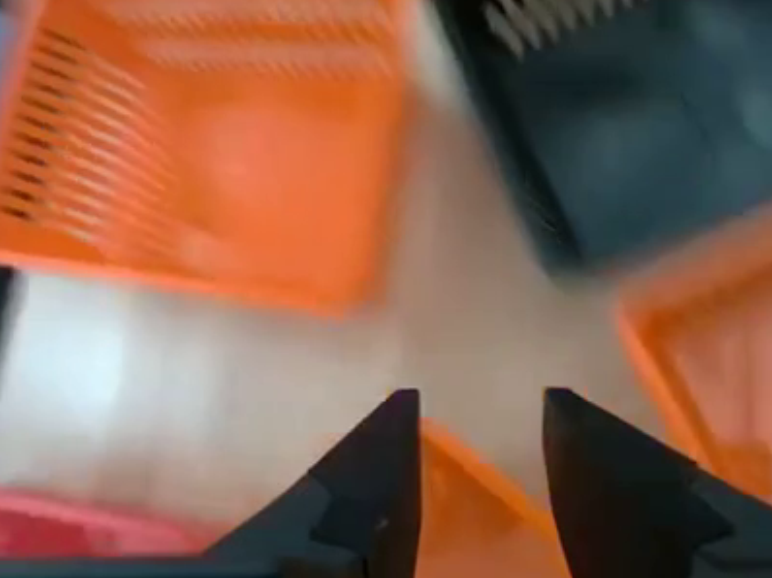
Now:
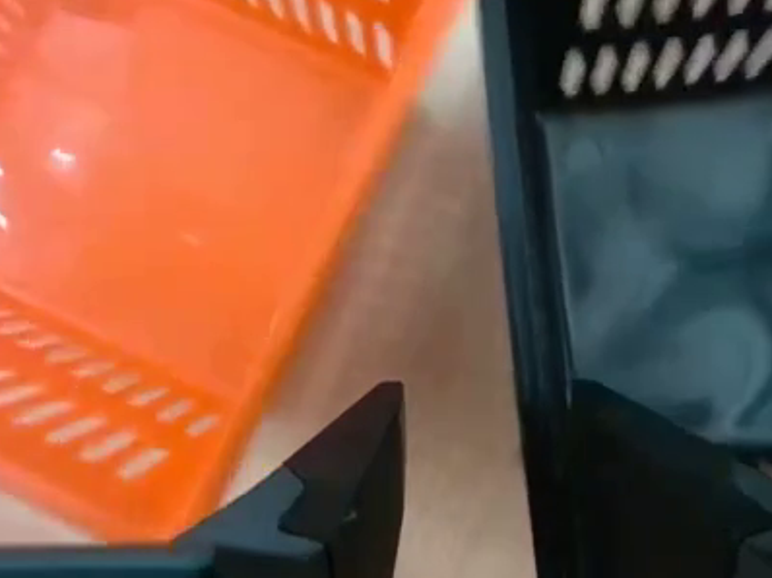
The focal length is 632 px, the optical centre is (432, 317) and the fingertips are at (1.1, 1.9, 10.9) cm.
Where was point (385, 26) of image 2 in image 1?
[379, 52]
